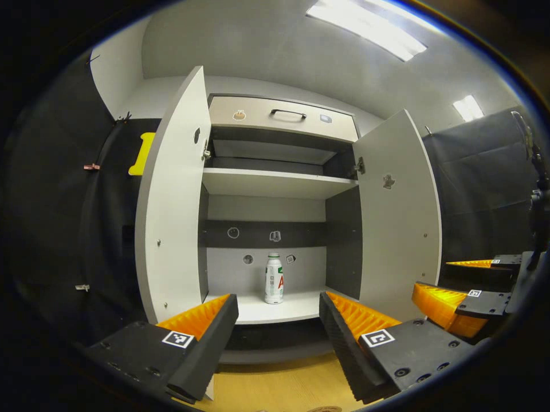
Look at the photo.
**Guess how far the drawer at x=281, y=117 is from the lens. Give it in m.**
0.534 meters

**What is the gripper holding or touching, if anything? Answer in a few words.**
Nothing; it is empty

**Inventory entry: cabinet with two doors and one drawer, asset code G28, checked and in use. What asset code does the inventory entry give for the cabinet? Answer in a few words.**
G28

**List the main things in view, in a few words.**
Cabinet, drawer, bottle, gripper fingers, ceiling lights

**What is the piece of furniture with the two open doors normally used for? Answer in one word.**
Storage

